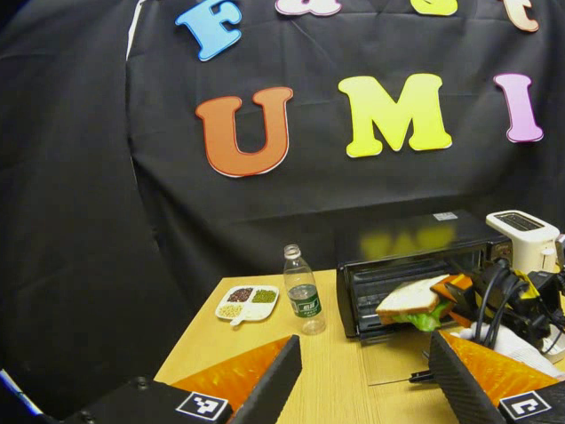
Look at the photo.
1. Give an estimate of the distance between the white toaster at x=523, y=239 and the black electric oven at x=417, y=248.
approx. 25.5 centimeters
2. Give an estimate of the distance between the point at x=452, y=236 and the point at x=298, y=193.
approx. 49.7 centimeters
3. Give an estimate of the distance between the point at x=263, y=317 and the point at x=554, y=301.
approx. 56.8 centimeters
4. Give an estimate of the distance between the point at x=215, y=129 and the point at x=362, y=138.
approx. 46.6 centimeters
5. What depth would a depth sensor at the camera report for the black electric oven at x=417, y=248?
approx. 43.3 centimeters
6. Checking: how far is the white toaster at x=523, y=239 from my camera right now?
approx. 41.8 centimeters
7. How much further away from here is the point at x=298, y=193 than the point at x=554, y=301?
approx. 62.8 centimeters
